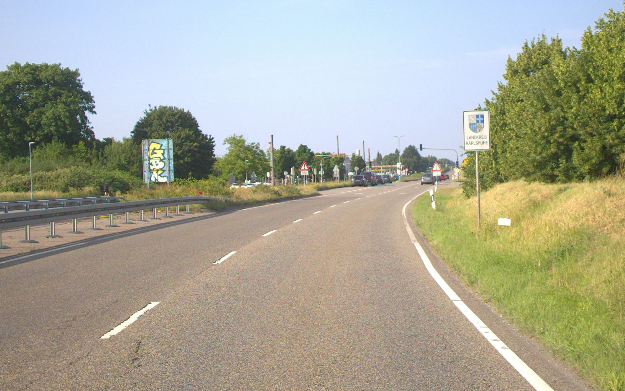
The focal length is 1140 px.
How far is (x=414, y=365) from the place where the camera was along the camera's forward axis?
365 inches

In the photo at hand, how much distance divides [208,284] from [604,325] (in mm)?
6683

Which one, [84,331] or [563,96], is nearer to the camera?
[84,331]

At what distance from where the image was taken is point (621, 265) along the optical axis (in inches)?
523

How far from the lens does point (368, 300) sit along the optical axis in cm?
1387

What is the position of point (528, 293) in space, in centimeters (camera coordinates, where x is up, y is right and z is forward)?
(-114, 252, 1329)

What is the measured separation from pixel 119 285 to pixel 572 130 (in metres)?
20.8

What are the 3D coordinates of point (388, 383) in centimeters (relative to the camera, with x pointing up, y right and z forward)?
(-137, 56, 837)

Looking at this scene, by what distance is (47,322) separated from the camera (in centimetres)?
1164

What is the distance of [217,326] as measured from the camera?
11486mm

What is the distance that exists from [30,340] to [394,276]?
7835 millimetres

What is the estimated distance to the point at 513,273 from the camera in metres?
15.8

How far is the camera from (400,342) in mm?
10555

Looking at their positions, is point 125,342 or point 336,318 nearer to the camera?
point 125,342

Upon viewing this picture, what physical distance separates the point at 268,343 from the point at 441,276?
7202mm

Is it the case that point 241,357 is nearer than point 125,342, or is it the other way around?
point 241,357

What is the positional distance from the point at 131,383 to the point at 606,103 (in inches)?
1052

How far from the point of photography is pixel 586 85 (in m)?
34.0

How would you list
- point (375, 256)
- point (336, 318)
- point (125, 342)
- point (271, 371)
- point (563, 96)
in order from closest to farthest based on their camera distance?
point (271, 371) < point (125, 342) < point (336, 318) < point (375, 256) < point (563, 96)

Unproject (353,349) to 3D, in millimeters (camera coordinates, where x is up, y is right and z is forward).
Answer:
(-1359, 363, 10139)

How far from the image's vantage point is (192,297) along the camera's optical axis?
45.9 ft

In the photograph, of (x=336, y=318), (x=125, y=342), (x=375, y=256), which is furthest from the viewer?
(x=375, y=256)

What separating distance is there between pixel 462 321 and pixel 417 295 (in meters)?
2.64
